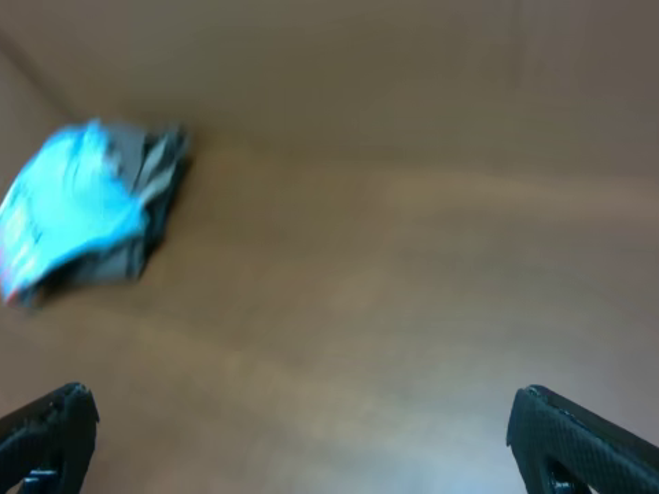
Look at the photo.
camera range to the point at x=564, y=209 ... 60.6 centimeters
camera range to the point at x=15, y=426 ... 6.9 centimeters
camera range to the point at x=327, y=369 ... 53.3 centimeters
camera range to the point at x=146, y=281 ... 68.0 centimeters
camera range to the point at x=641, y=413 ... 44.2 centimeters
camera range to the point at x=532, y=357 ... 49.6 centimeters
